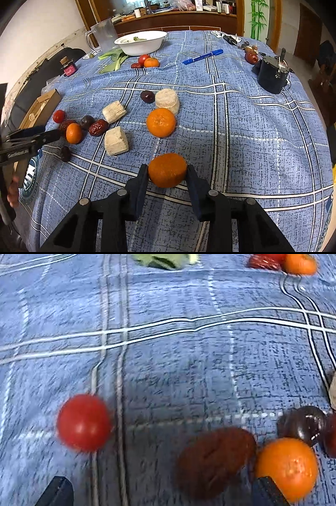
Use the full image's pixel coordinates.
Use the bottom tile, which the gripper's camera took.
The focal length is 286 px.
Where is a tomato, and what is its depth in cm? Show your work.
Position in the image: (83, 422)
Edges: (77, 452), (92, 394)
Size in the image = sqrt((92 - 77)**2 + (452 - 394)**2) = 60 px
Real size ~ 3.1 cm
Depth = focal length * real size / size in the image = 286 * 3.1 / 60 = 14.8 cm
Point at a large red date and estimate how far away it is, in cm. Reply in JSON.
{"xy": [213, 468], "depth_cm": 12.6}
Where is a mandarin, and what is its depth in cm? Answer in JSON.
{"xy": [287, 468], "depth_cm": 12.1}
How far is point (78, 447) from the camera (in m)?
0.142
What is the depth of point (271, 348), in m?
0.187
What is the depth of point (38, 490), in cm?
14.3
